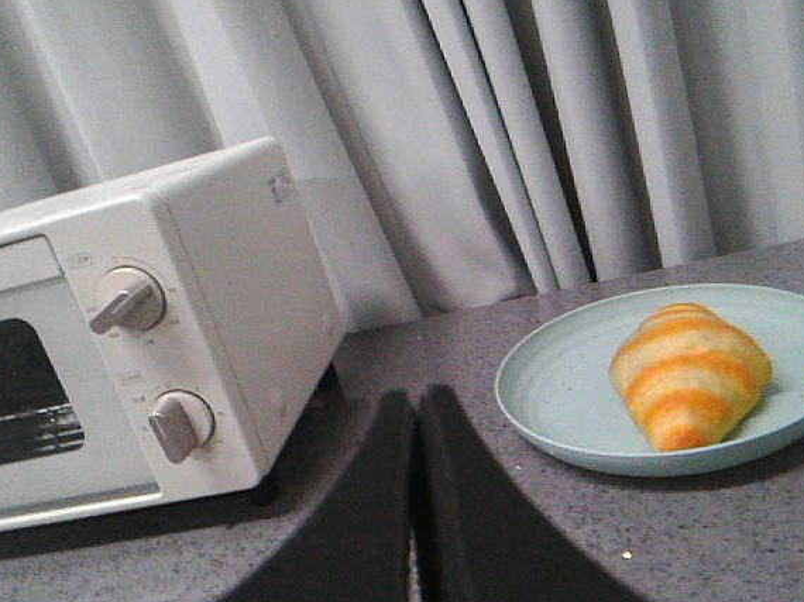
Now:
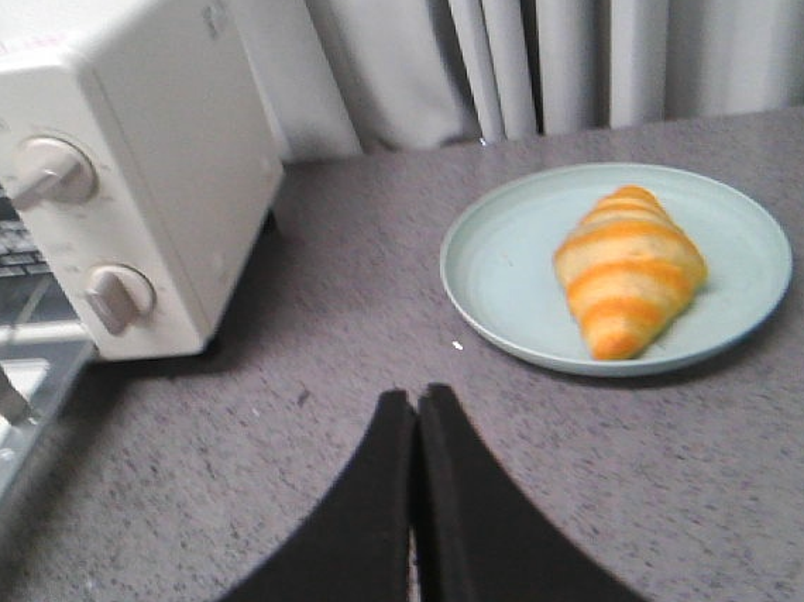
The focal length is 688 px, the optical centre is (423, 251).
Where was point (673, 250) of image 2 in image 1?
[729, 341]
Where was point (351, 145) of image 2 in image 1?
[412, 314]
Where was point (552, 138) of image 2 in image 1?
[605, 283]
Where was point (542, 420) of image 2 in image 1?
[612, 528]
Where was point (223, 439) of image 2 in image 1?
hidden
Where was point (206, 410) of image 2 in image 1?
[261, 550]
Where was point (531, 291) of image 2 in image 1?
[591, 409]
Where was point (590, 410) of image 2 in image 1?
[665, 515]
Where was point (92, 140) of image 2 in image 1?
[163, 266]
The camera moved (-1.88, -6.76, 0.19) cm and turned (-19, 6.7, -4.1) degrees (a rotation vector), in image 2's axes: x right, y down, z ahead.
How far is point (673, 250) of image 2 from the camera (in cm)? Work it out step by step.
Same point in image 1: (729, 341)
Lens distortion: small
Without the rotation = (729, 341) rotated by (19, -6.7, 4.1) degrees = (639, 130)
Disparity in y = 130 - 250 = -120 px
Pixels from centre = 130 - 251 = -121 px
Depth = (focal length × move down - pixels from centre × move ahead) / disparity = (688 × (-6.76) - (-121) × 0.19) / (-120) = (-4650.88 - (-22.99)) / (-120) = -4627.89 / (-120) = 38.6 cm
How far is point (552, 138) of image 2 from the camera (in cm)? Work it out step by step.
Same point in image 1: (605, 283)
Lens distortion: small
Without the rotation = (605, 283) rotated by (19, -6.7, 4.1) degrees = (531, 62)
Disparity in y = 62 - 138 = -76 px
Pixels from centre = 62 - 251 = -189 px
Depth = (focal length × move down - pixels from centre × move ahead) / disparity = (688 × (-6.76) - (-189) × 0.19) / (-76) = (-4650.88 - (-35.91)) / (-76) = -4614.97 / (-76) = 60.7 cm
